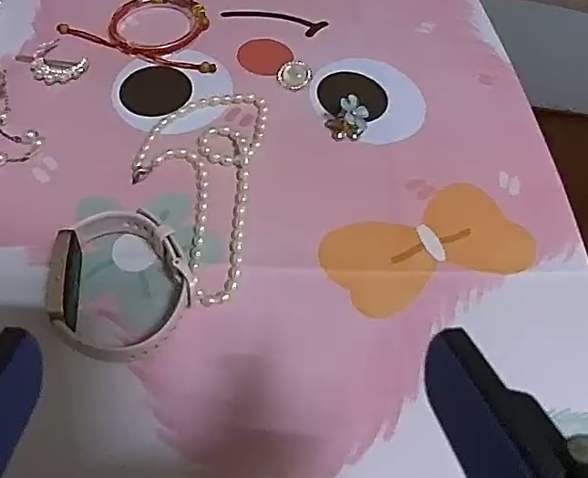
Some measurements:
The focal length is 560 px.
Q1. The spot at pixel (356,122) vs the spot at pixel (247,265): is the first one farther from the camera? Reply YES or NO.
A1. YES.

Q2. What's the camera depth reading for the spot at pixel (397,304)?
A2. 25 centimetres.

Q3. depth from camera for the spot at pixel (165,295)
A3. 24 centimetres.

